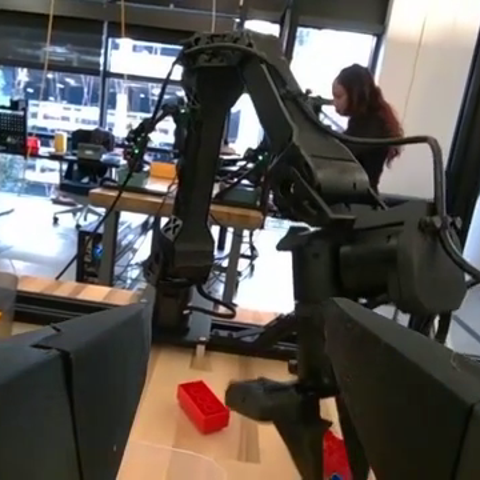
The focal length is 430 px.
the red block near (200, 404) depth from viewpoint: 48 cm.
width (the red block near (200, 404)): 4 cm.
